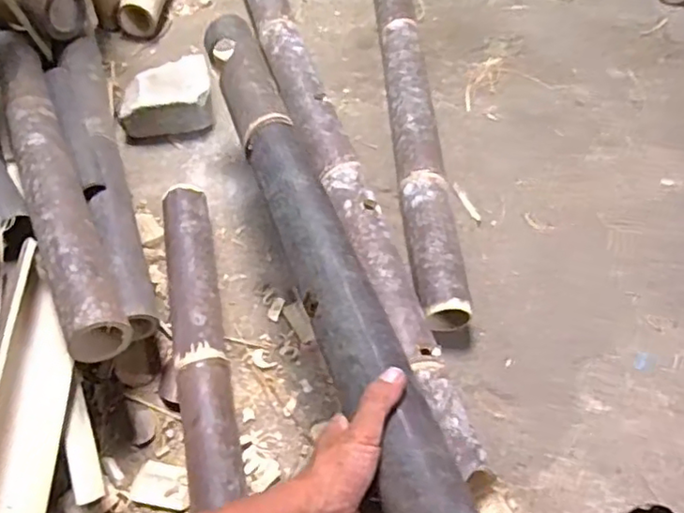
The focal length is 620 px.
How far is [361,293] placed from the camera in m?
0.573

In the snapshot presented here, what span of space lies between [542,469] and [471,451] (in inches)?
5.13

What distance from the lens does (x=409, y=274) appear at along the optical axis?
34.83 inches

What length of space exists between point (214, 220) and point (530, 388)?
0.497 metres

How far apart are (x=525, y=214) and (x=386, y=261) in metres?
0.299

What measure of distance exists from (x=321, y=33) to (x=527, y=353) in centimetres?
71.2

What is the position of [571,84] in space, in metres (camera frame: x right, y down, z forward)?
(0.414, -0.312, 1.203)

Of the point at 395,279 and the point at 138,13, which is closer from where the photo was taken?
the point at 395,279

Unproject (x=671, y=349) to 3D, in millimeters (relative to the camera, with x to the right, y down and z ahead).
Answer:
(446, 130, 897)

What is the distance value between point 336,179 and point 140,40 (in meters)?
0.528

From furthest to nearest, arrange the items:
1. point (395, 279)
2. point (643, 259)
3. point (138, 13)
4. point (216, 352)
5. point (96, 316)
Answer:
point (138, 13), point (643, 259), point (395, 279), point (216, 352), point (96, 316)

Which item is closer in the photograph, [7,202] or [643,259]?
[7,202]

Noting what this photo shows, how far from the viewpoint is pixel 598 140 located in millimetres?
1130

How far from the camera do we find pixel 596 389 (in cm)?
84.5

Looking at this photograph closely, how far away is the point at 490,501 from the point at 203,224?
1.634ft

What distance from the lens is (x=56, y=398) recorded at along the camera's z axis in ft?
2.237

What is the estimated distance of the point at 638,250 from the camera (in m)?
0.988

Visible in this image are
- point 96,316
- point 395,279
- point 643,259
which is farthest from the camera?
point 643,259

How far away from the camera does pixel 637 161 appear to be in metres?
1.107

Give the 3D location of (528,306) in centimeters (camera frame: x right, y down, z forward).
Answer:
(25.9, 7.3, 90.6)

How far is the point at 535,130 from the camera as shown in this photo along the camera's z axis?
3.705ft

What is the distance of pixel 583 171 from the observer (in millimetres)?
1087
